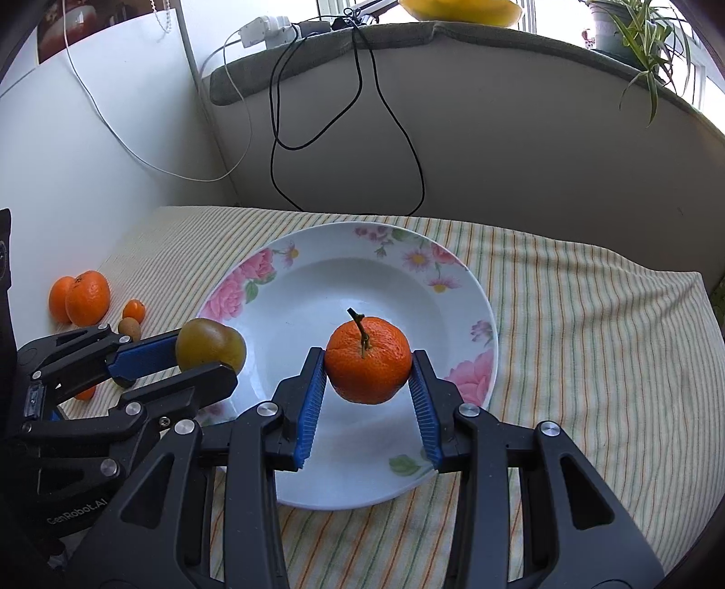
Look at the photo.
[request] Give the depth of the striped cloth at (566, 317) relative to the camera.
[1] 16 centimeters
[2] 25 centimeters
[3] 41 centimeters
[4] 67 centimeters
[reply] 1
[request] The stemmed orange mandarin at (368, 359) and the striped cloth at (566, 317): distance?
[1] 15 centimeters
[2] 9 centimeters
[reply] 1
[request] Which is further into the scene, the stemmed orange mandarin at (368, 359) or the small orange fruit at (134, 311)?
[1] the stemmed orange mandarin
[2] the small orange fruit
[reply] 2
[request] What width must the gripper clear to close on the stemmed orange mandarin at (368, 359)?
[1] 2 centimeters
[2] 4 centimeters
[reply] 2
